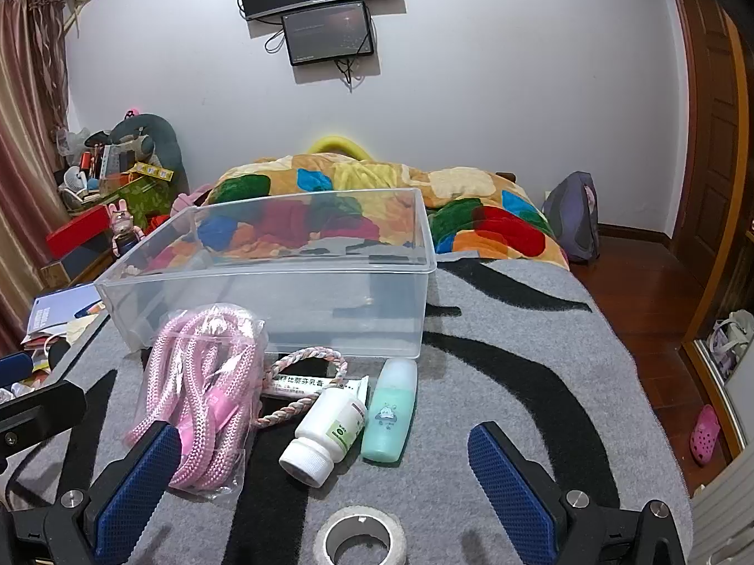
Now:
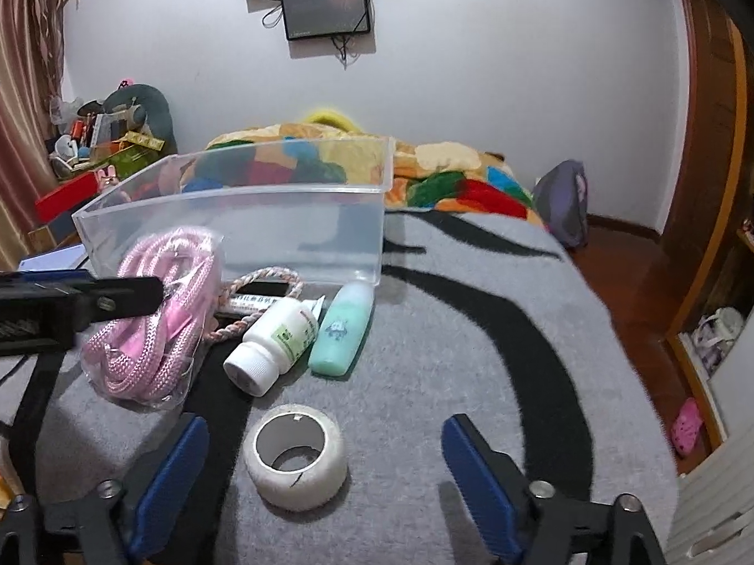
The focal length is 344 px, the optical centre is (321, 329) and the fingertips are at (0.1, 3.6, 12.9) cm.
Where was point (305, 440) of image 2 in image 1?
[365, 531]
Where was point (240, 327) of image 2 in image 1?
[288, 413]
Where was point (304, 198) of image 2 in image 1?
[344, 274]
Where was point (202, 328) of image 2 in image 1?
[250, 417]
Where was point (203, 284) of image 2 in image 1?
[248, 373]
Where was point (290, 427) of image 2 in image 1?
[354, 526]
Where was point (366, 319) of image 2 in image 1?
[412, 401]
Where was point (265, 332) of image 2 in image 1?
[319, 428]
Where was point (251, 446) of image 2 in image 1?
[321, 548]
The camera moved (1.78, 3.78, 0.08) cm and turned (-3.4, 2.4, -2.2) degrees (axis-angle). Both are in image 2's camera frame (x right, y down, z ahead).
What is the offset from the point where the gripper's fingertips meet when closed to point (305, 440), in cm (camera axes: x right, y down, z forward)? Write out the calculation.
Same point in image 1: (365, 531)
Lens distortion: too large to triangulate
Depth by eye ≈ 14.3 cm
Right of the camera ≈ -0.7 cm
Down from the camera ≈ 4.8 cm
From the fingertips = (right, down, depth) - fingertips = (-0.7, 4.8, 14.3) - (0.1, 3.6, 12.9) = (-0.8, 1.2, 1.4) cm
Would closing now pinch that exact spot? maybe
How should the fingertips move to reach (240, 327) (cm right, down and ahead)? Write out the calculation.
Same point in image 1: (288, 413)
Lens distortion: small
With the camera's turn undone = (288, 413) rotated by (3.4, -2.4, 2.2) degrees = (271, 390)
Disparity in y = 390 - 327 = 63 px
Pixels from centre = 390 - 329 = 61 px
Depth = (focal length × move down - pixels from centre × move ahead) / disparity = (344 × 3.78 - 61 × 0.08) / 63 = (1300.32 - 4.88) / 63 = 1295.44 / 63 = 20.6 cm
Right of the camera = (x - centre x) × depth / focal length = (240 - 321) × 20.6 / 344 = -4.9 cm
Down from the camera = (y - centre y) × depth / focal length = (327 - 329) × 20.6 / 344 = -0.1 cm
From the fingertips = (right, down, depth) - fingertips = (-4.9, -0.1, 20.6) - (0.1, 3.6, 12.9) = (-5.0, -3.7, 7.7) cm
Would closing now pinch that exact spot? no
